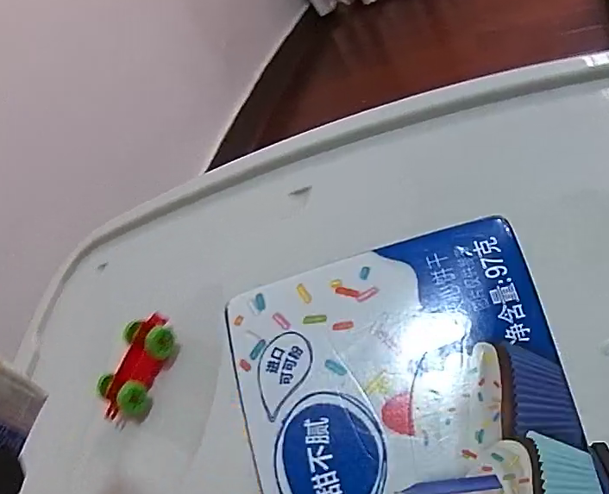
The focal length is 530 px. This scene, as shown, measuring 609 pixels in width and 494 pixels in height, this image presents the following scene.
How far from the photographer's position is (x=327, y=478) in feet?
0.254

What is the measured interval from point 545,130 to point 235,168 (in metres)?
0.253

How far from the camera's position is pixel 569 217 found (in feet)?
0.780

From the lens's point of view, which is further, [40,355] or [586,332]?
[40,355]

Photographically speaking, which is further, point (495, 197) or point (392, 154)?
point (392, 154)

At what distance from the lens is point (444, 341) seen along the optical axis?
0.085 metres

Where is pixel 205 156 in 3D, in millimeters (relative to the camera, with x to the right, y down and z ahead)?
(-252, -226, 1298)

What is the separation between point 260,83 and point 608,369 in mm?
1460

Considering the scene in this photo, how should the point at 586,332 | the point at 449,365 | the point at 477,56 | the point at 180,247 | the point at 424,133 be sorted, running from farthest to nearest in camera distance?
the point at 477,56
the point at 180,247
the point at 424,133
the point at 586,332
the point at 449,365

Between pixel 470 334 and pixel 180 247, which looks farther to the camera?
pixel 180 247

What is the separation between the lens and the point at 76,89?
3.085 feet

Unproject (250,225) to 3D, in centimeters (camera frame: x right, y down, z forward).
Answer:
(-4.0, -1.6, 38.5)

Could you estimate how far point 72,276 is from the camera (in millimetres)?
533

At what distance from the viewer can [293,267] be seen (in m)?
0.328

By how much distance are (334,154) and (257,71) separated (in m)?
1.257

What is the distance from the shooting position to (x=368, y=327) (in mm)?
88

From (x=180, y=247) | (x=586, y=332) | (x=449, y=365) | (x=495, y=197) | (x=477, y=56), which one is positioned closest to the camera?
(x=449, y=365)

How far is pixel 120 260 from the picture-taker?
1.576ft

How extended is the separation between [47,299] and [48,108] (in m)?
0.512

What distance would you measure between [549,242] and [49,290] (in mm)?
502

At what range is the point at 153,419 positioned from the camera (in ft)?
1.021

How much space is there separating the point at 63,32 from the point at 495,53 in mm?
991

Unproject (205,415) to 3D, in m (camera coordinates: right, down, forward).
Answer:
(-0.059, 0.092, 0.287)
